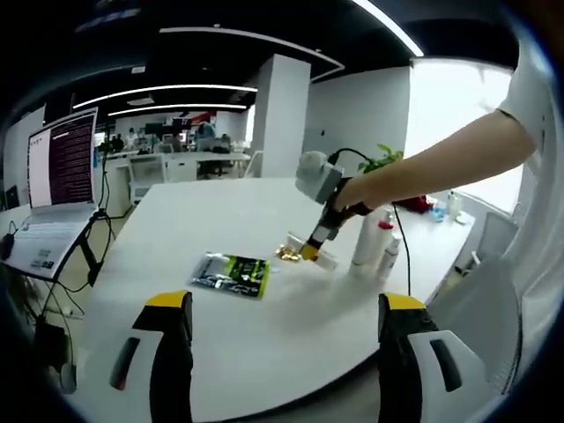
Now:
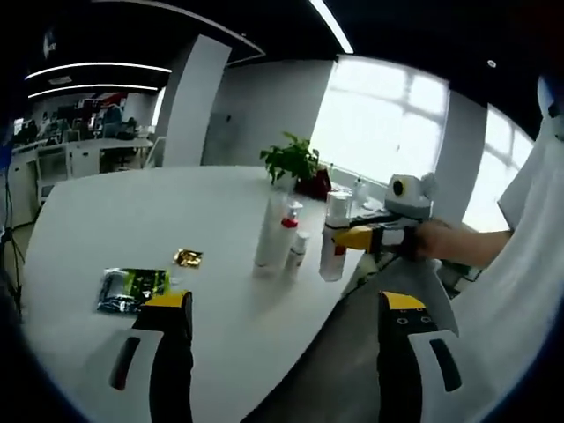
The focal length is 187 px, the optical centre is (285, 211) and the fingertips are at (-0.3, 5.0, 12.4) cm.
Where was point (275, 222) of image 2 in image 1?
[373, 224]
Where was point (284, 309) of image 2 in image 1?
[371, 306]
